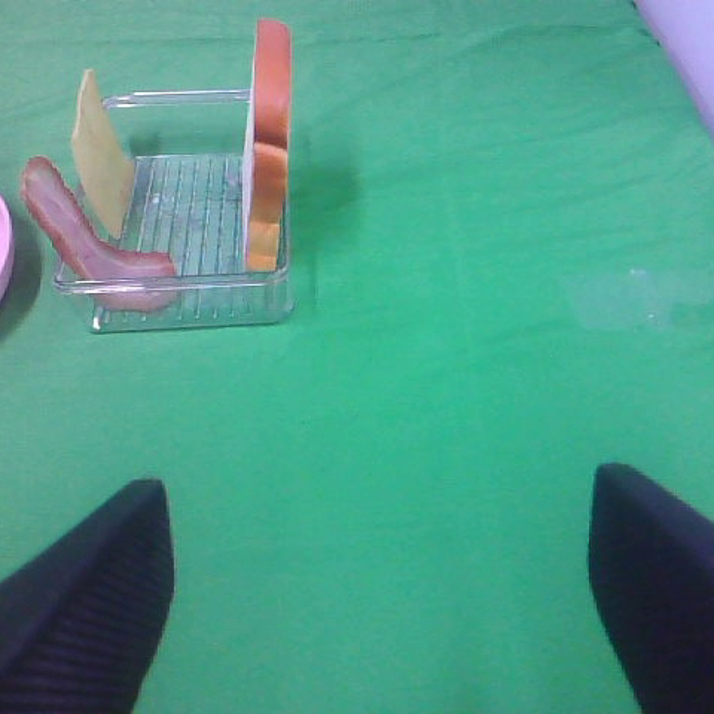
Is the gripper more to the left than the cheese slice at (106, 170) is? No
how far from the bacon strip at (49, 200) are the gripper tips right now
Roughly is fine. About 15 in
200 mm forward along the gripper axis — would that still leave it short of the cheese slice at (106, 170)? Yes
